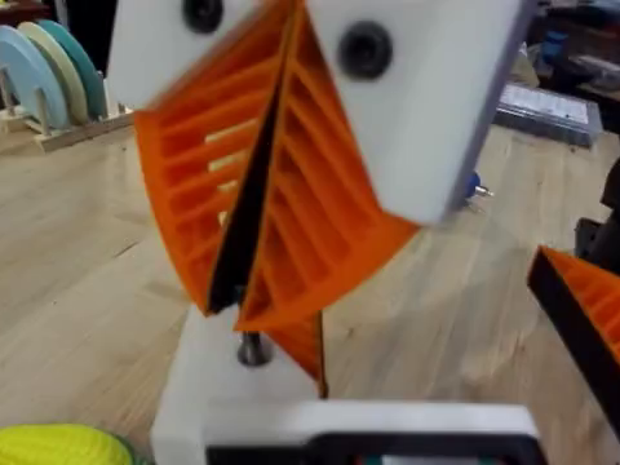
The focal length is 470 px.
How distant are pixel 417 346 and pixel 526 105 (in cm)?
65.8

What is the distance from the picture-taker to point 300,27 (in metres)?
0.109

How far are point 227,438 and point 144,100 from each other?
90 millimetres

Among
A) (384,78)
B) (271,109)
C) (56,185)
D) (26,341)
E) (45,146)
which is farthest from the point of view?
(45,146)

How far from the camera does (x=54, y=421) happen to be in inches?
11.29

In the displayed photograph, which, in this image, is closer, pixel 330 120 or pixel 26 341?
pixel 330 120

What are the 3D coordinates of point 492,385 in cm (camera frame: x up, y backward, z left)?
(-11.5, -35.1, -13.8)

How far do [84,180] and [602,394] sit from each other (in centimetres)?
49.2

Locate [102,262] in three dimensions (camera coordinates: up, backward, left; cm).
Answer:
(-2.6, -40.3, 17.6)

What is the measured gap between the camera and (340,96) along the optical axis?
0.105 m

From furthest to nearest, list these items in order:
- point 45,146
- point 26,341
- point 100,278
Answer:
point 45,146 → point 100,278 → point 26,341

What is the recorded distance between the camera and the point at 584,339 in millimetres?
186

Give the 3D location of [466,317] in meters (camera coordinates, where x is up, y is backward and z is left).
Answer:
(-0.074, -0.408, -0.137)

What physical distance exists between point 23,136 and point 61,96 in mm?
85

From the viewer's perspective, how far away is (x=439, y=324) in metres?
0.396

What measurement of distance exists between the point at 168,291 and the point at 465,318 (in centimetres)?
25.3

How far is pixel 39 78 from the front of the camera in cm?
50.7

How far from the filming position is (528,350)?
384mm

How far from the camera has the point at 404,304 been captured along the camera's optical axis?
1.350 feet

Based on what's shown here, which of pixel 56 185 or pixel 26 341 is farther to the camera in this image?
pixel 56 185

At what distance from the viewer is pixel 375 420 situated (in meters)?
0.099

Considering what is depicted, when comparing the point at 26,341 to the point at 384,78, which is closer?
the point at 384,78

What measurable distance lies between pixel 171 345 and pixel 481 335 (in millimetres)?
250
